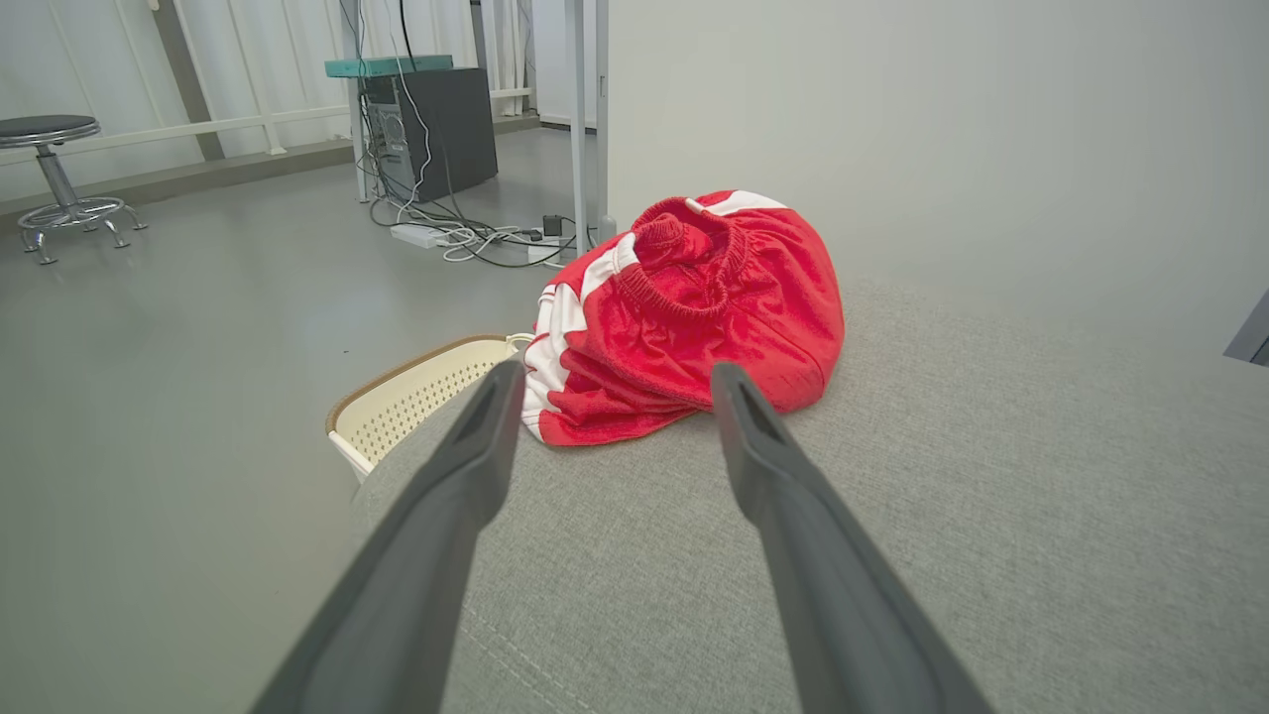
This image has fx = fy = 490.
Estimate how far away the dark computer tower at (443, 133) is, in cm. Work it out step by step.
Physical size ≈ 50.7 cm
Edges: (368, 141), (492, 128)
Apparent size = √((492 − 368)² + (141 − 128)²) = 125 px
Depth = focal length × physical size / apparent size = 490 × 50.7 / 125 = 198.7 cm
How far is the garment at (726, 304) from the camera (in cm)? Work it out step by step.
Physical size ≈ 19.8 cm
Edges: (535, 338), (836, 286)
Apparent size = √((836 − 535)² + (338 − 286)²) = 305 px
Depth = focal length × physical size / apparent size = 490 × 19.8 / 305 = 31.8 cm
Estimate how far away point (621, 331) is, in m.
0.28
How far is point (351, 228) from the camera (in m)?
1.82
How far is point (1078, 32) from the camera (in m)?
0.54
